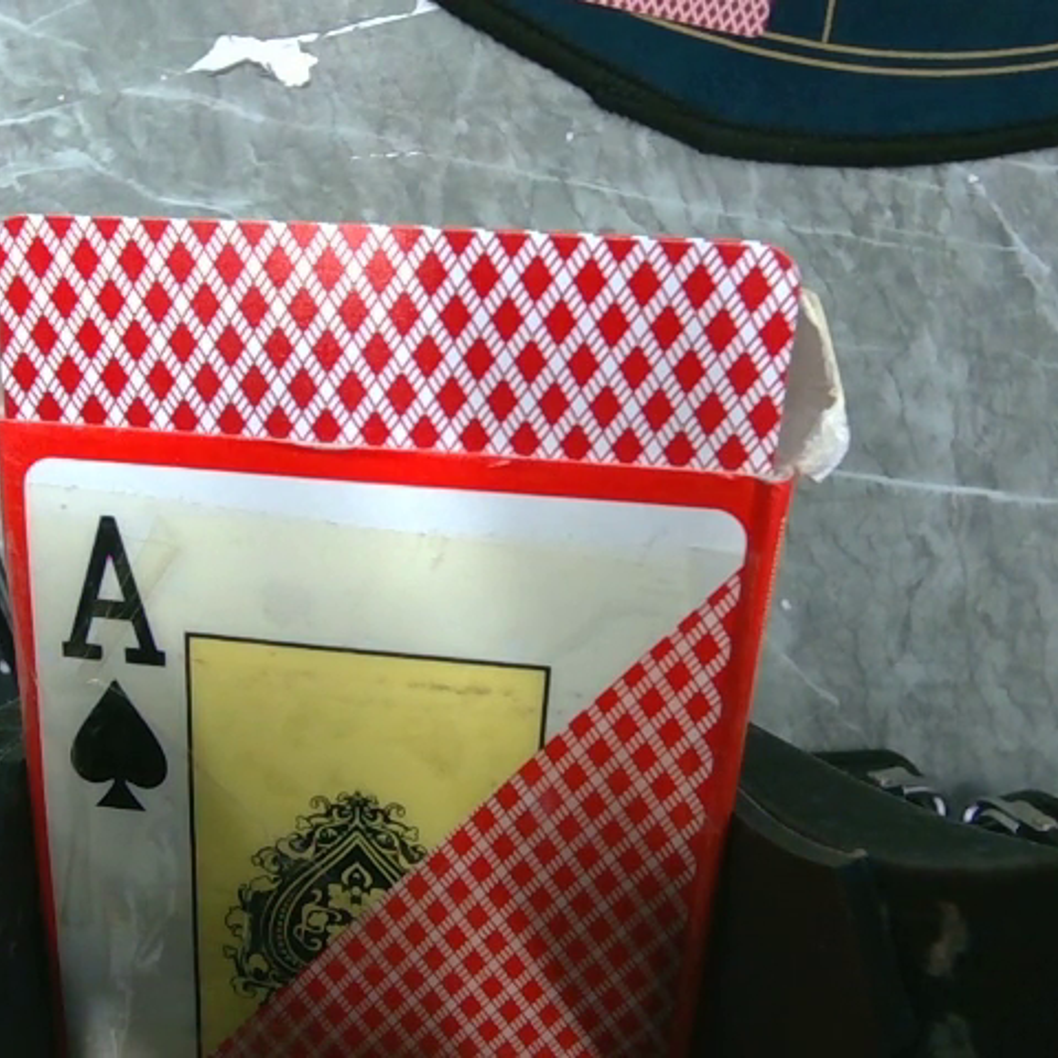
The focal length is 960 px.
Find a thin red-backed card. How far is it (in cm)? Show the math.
Pixel: (314, 395)
Edges: (19, 633), (754, 653)
Span in pixels = sqrt((754 - 19)**2 + (653 - 633)**2) = 735 px
True span ~ 6.2 cm
Distance = focal length * true span / span in pixels = 960 * 6.2 / 735 = 8.1 cm
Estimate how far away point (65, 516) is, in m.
0.08
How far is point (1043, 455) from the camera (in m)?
0.33
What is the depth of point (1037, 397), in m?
0.32
